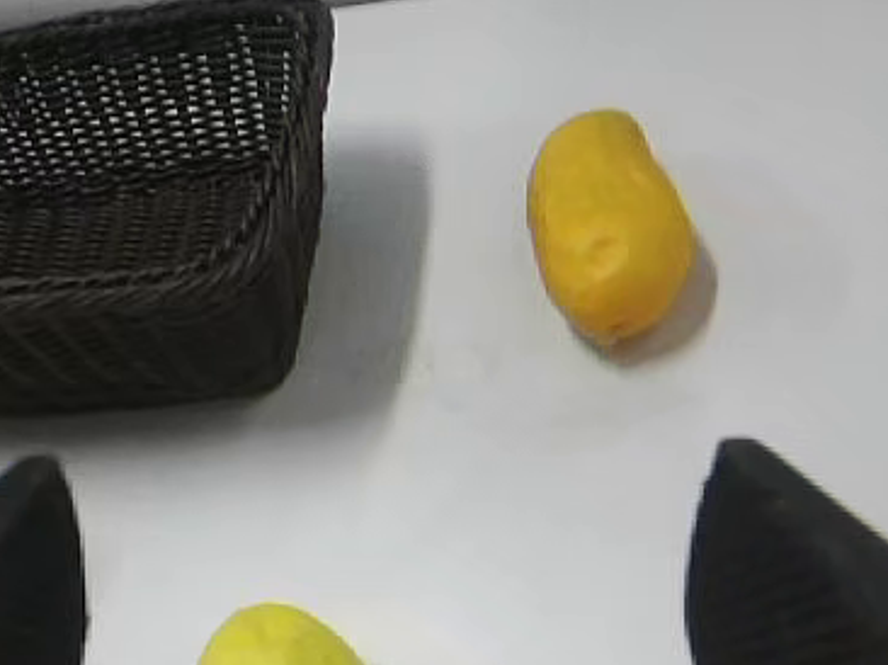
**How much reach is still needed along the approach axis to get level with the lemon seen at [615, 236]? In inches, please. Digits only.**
12.2

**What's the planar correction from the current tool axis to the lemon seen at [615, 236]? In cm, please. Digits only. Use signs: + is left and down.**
-8.9, 8.8

